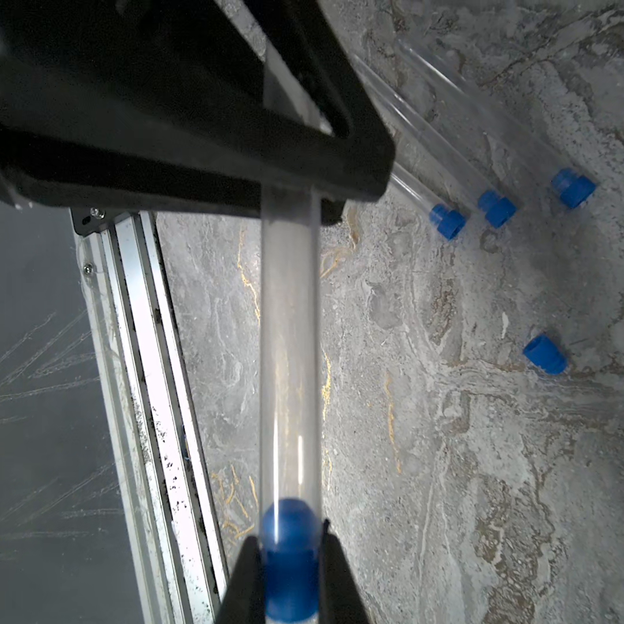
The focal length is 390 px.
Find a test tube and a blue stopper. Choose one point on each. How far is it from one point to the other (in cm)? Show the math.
Test tube: at (535, 154), depth ≈ 24.3 cm
Blue stopper: at (290, 546), depth ≈ 8.9 cm
Difference in the image plane ≈ 21.4 cm
Depth difference = 24.3 − 8.9 = 15.4 cm
Distance = √(difference in the image plane² + depth difference²) = √(21.4² + 15.4²) = 26.4 cm
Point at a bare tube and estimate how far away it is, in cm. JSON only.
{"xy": [297, 486], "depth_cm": 9.1}
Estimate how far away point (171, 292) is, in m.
0.336
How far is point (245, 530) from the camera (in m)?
0.303
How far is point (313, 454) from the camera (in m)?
0.092
